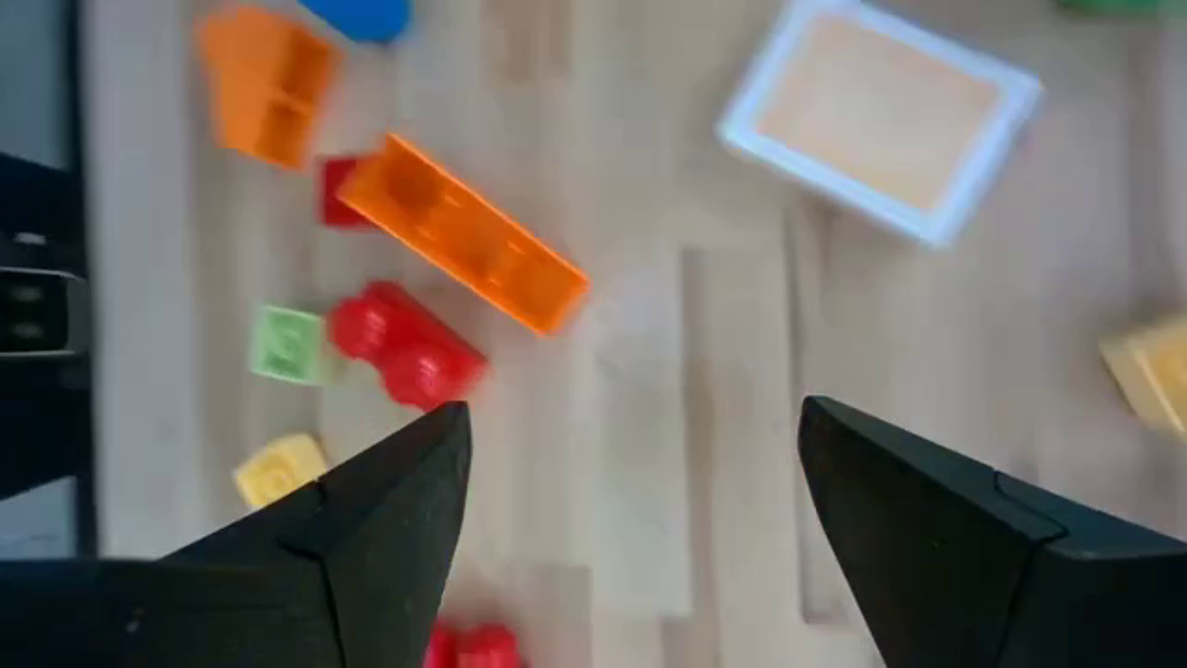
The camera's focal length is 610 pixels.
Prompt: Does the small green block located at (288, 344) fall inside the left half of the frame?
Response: yes

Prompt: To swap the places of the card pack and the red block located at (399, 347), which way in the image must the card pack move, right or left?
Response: left

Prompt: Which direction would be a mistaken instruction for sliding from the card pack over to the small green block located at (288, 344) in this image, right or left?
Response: right

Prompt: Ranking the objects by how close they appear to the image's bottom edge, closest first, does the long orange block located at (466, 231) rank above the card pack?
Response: yes

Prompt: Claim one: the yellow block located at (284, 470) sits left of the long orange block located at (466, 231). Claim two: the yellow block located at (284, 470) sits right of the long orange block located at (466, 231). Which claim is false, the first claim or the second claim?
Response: the second claim

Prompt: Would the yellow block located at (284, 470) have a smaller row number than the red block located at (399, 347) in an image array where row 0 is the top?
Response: no

